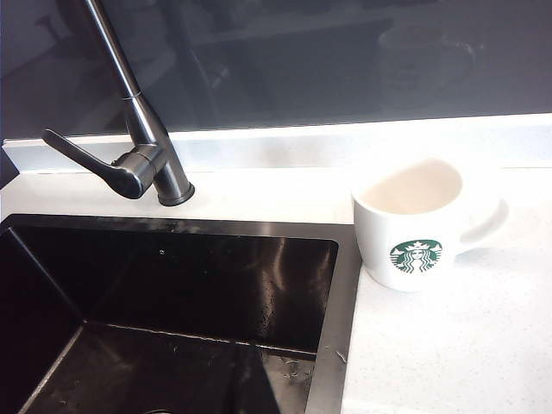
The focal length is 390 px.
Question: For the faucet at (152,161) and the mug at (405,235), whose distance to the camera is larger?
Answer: faucet

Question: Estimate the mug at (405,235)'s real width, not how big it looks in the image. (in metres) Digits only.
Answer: 0.095

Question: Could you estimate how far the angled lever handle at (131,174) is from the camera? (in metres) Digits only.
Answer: 0.417

